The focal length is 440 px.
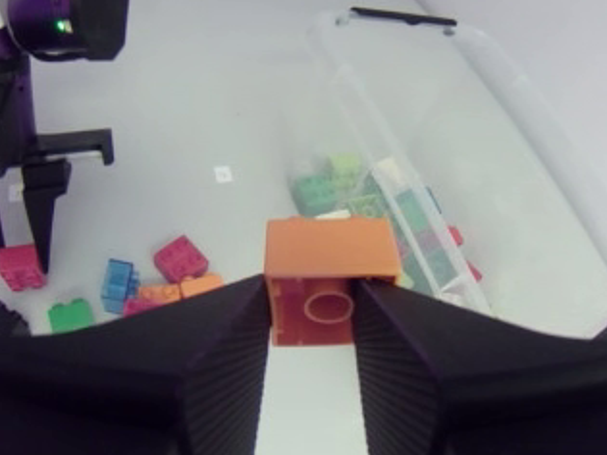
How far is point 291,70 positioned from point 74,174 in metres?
0.295

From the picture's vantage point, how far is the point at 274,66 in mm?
517

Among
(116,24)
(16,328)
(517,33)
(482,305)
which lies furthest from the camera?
(517,33)

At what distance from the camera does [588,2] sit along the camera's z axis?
0.456m

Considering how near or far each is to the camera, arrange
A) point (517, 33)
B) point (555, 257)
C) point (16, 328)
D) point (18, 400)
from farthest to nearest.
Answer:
point (517, 33), point (555, 257), point (16, 328), point (18, 400)

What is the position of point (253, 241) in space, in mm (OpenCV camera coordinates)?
(-43, 13, 380)

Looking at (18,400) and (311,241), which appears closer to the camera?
(18,400)

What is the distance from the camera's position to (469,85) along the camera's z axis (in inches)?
14.58

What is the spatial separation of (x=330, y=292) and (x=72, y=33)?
0.189 metres

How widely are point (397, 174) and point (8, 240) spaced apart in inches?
12.29

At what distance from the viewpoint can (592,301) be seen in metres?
0.283

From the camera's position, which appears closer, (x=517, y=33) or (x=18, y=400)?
(x=18, y=400)

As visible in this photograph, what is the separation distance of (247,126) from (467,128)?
22.4 cm

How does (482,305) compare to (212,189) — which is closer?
(482,305)

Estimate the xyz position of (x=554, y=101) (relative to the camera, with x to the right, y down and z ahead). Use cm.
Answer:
(37.0, -17.7, 55.2)

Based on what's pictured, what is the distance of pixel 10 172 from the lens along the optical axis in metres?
0.340

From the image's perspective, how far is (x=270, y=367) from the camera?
325 mm

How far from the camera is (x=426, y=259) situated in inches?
8.09

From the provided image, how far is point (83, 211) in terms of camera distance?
34.6cm

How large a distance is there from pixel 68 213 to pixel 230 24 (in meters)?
0.350

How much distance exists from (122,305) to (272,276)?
235mm

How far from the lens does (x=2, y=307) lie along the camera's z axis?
258 millimetres

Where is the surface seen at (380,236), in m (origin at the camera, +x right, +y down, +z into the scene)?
(0.018, 0.002, 0.101)
